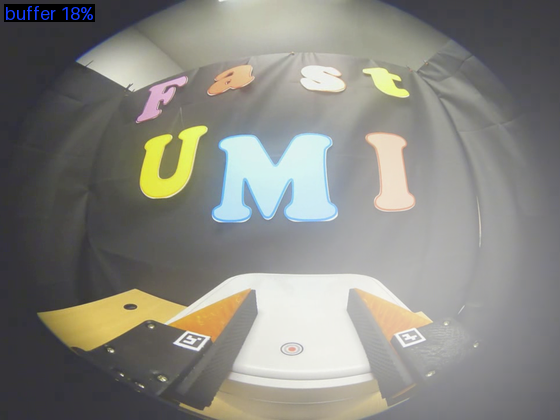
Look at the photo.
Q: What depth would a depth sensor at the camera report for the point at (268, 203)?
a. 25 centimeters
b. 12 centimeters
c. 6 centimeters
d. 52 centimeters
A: d
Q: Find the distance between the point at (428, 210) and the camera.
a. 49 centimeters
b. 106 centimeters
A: a
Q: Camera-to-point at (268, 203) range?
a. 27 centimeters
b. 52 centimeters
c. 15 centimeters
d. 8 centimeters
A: b
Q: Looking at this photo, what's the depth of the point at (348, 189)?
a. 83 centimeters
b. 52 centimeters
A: b
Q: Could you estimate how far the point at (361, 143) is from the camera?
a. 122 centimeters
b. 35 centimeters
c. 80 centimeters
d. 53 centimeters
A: d
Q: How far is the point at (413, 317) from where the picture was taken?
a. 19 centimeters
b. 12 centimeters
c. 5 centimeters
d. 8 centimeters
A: d
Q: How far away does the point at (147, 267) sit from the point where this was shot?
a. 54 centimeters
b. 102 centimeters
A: a
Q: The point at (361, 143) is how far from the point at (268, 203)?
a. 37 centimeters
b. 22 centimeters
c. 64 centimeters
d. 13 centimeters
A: a
